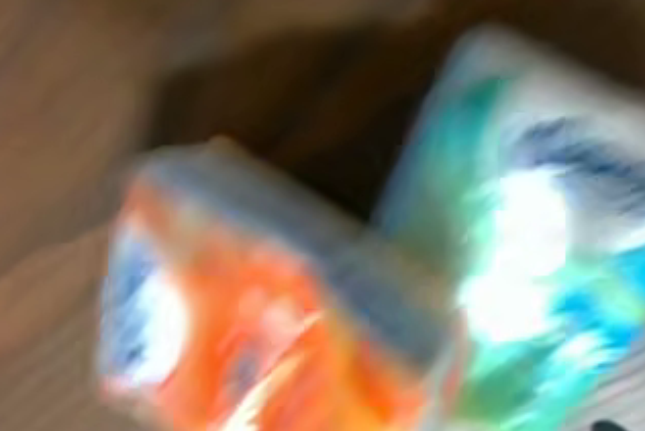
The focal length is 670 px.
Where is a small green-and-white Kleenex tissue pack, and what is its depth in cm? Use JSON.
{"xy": [566, 193], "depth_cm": 11.2}
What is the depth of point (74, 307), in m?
0.162
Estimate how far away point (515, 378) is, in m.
0.129
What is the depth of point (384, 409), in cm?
10.5
